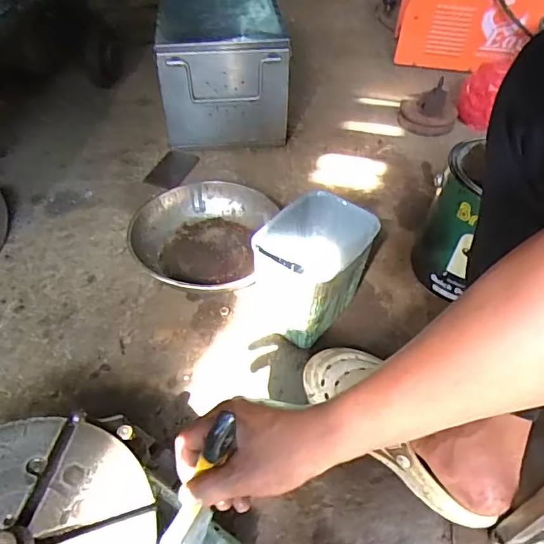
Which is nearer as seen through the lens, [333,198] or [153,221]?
[333,198]

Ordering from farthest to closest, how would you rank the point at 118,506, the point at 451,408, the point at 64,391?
the point at 64,391
the point at 118,506
the point at 451,408

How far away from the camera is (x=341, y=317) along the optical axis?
0.761 m

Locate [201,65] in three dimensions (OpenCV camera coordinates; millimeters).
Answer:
(-142, -420, 996)

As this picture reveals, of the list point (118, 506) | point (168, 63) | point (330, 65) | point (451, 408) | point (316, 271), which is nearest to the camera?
point (451, 408)

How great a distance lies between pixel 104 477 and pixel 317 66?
133.1cm

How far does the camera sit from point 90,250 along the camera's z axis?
0.883 m

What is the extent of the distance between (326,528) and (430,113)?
96.0 cm

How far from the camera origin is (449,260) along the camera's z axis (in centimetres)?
73.5

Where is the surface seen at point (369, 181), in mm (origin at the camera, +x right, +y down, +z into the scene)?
(205, -190, 1032)

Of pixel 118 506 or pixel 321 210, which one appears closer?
pixel 118 506

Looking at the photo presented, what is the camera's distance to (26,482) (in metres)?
0.467

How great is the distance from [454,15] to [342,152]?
0.550 m

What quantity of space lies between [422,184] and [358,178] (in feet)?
0.436

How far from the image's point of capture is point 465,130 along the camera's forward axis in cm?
116.6

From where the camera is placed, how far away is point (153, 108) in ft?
4.261

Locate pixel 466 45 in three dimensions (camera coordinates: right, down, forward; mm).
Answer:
(541, -629, 1364)

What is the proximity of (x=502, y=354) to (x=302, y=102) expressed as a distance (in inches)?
47.79

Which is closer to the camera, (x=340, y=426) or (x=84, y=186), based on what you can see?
(x=340, y=426)

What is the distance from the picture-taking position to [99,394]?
67.4 centimetres

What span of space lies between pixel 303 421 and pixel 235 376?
35.4 centimetres

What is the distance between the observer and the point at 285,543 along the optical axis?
54.5 cm

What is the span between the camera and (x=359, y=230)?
0.723 m
